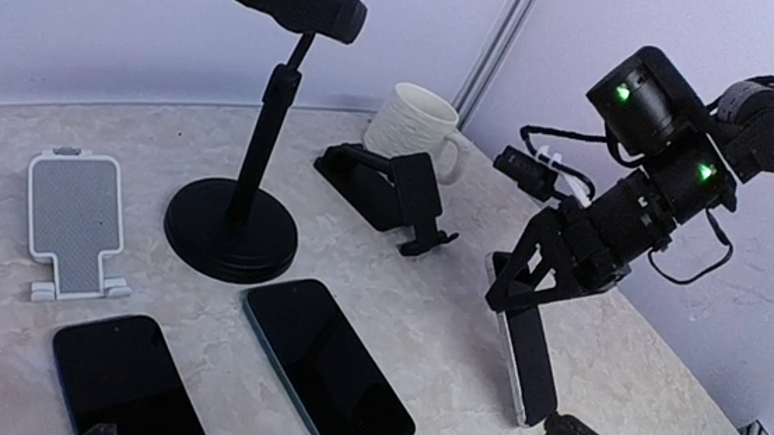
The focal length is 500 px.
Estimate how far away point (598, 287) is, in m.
0.320
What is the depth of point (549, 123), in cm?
75.5
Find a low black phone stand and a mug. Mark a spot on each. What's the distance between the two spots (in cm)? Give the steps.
Low black phone stand: pixel (405, 188), depth: about 46.7 cm
Mug: pixel (414, 120), depth: about 55.8 cm
Difference across the image: about 8.6 cm
Depth difference = 55.8 - 46.7 = 9.1 cm
Straight-line distance = sqrt(difference across the image^2 + depth difference^2) = sqrt(8.6^2 + 9.1^2) = 12.5 cm
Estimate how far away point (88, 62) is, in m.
0.469
